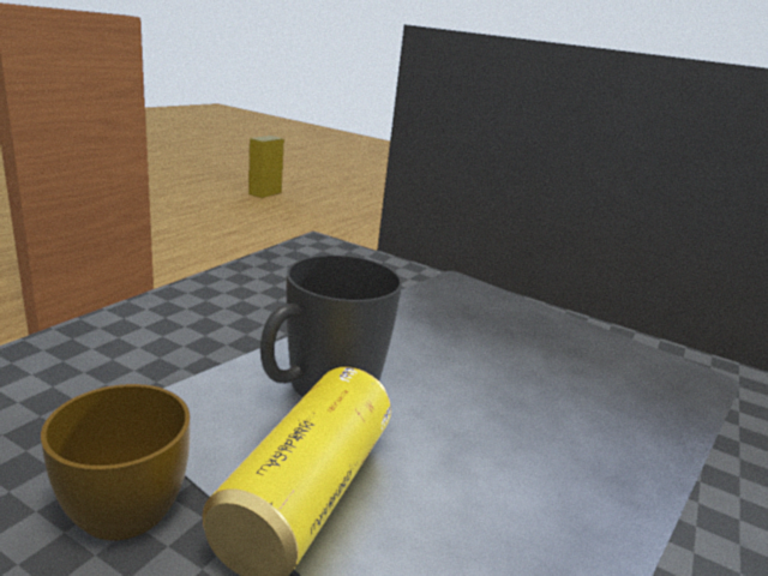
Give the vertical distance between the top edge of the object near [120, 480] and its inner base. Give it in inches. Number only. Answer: 2
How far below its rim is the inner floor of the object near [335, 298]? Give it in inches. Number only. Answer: 3
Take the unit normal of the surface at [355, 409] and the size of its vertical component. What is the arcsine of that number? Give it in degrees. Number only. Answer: 56
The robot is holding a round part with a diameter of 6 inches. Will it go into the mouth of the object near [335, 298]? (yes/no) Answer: no
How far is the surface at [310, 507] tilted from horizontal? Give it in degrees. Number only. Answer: 60
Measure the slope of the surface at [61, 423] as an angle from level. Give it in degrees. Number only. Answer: 89
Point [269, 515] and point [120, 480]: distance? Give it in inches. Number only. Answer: 3
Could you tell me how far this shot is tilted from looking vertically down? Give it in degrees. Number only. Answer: 66
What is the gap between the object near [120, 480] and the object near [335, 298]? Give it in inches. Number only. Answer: 3
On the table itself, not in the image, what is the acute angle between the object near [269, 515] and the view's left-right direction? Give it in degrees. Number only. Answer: 69
